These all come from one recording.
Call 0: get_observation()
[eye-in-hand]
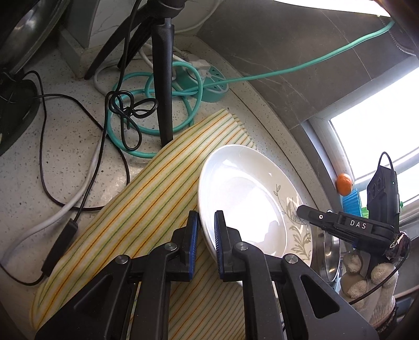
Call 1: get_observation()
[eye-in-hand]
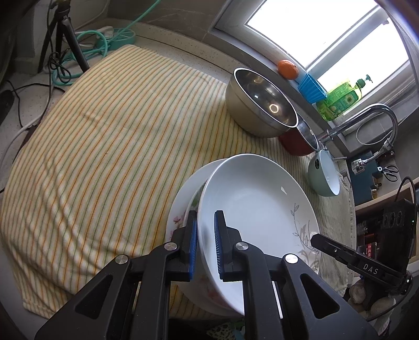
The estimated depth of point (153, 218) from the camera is 16.3 centimeters.
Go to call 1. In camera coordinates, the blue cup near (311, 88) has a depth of 38.7 centimeters.
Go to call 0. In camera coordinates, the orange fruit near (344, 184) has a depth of 36.6 centimeters.
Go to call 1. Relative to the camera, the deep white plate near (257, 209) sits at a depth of 17.5 centimeters.
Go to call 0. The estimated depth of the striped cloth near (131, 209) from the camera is 12.9 centimeters.
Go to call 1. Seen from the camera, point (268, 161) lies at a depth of 18.0 centimeters.
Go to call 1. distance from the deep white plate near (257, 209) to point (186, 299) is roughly 13.3 centimeters
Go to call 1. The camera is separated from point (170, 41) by 34.5 centimeters.
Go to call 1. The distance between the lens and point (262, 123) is 21.7 centimeters.
